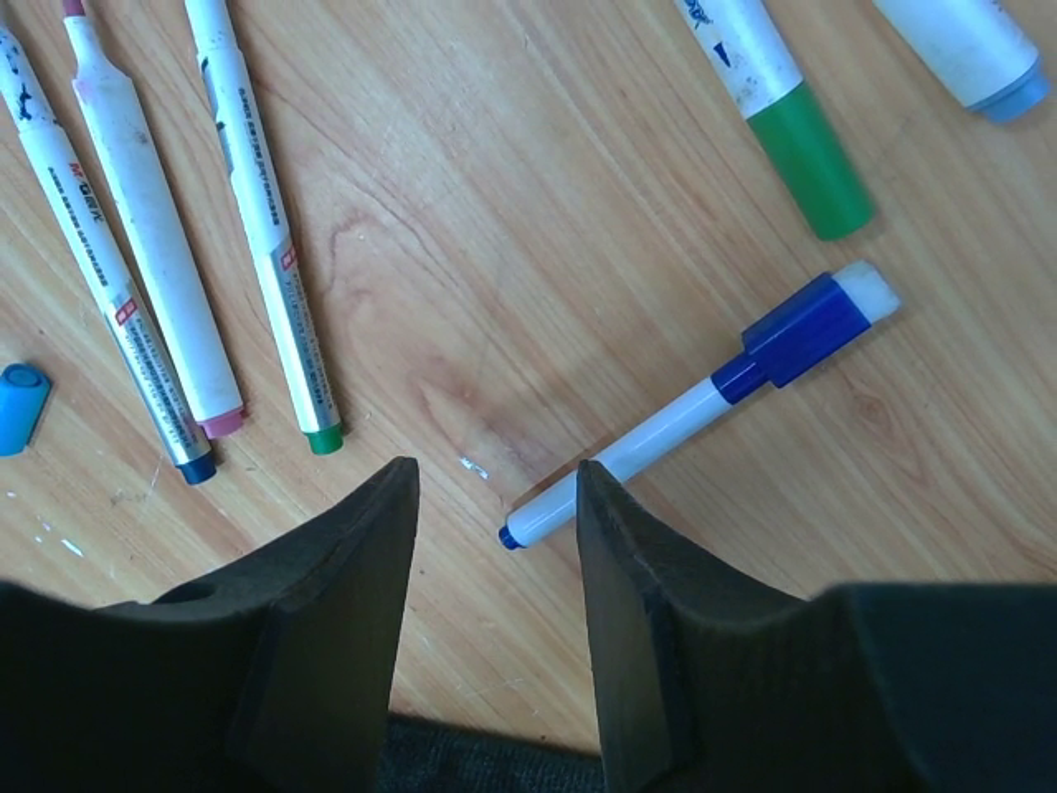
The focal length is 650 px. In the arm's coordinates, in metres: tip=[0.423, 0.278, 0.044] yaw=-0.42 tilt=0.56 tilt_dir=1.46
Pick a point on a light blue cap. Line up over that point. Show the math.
Light blue cap: pixel (23, 384)
Spot straight below the gripper: (515, 437)
Offset right in the image ≈ -0.148 m
Offset up in the image ≈ 0.006 m
Image right, in the arm's axes = (cos(yaw), sin(yaw)) = (cos(-0.42), sin(-0.42)) = (0.913, -0.408)
Image up, in the arm's axes = (-sin(yaw), cos(yaw)) = (0.408, 0.913)
Move = offset right × image right + offset up × image up = -0.148 × (0.913, -0.408) + 0.006 × (0.408, 0.913) = (-0.133, 0.066) m
New position = tip + move = (0.423, 0.278) + (-0.133, 0.066) = (0.290, 0.344) m
Distance to move = √((-0.133)² + 0.066²) = 0.148 m
Lined up before the move (within 0.02 m)? 0.148 ≥ 0.02, so no
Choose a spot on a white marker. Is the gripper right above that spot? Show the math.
White marker: pixel (116, 119)
Spot straight below the gripper: (515, 437)
Offset right in the image ≈ -0.095 m
Offset up in the image ≈ 0.078 m
Image right, in the arm's axes = (cos(yaw), sin(yaw)) = (cos(-0.42), sin(-0.42)) = (0.913, -0.408)
Image up, in the arm's axes = (-sin(yaw), cos(yaw)) = (0.408, 0.913)
Move = offset right × image right + offset up × image up = -0.095 × (0.913, -0.408) + 0.078 × (0.408, 0.913) = (-0.055, 0.110) m
New position = tip + move = (0.423, 0.278) + (-0.055, 0.110) = (0.368, 0.388) m
Distance to move = √((-0.055)² + 0.110²) = 0.123 m
Lined up (within 0.02 m)? 0.123 ≥ 0.02, so no
